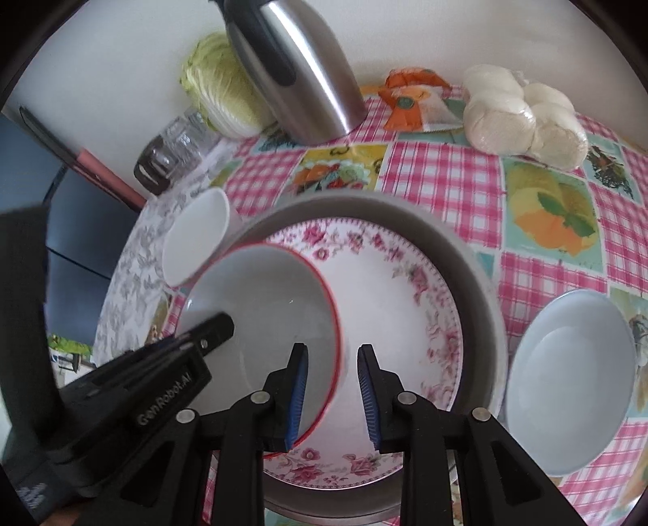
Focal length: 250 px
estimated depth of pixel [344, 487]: 10.7 centimetres
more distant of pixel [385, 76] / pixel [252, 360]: pixel [385, 76]
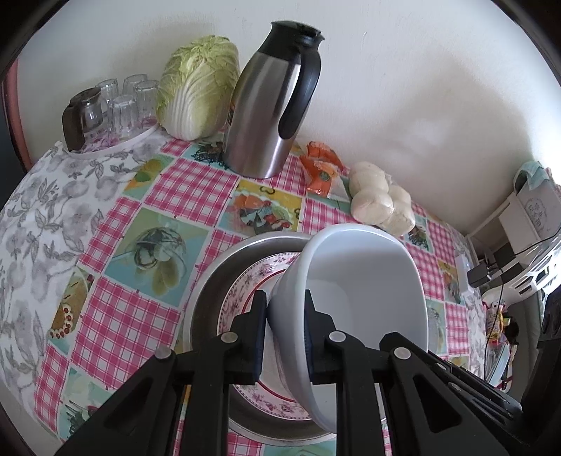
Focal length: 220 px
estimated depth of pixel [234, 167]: 35.8 centimetres
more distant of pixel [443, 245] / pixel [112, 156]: pixel [443, 245]
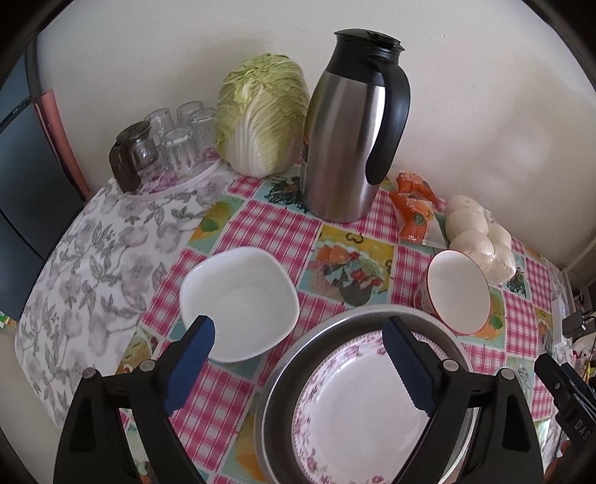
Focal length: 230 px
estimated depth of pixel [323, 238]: 32.7 centimetres
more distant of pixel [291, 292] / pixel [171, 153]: pixel [171, 153]
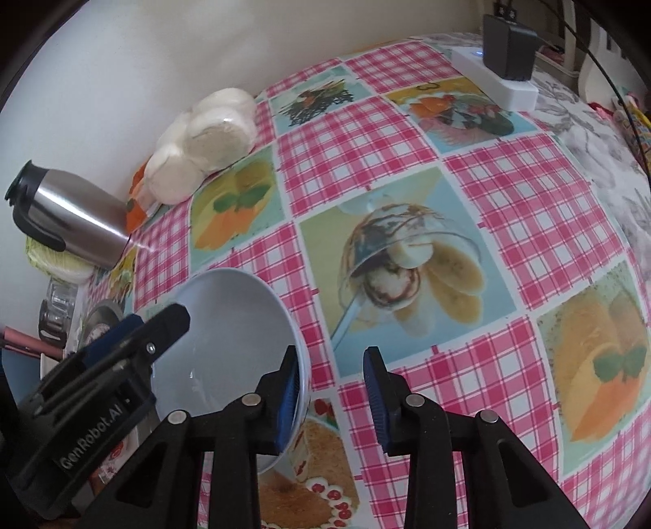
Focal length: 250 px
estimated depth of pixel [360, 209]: 16.8 centimetres
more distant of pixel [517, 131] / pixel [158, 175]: pixel [158, 175]
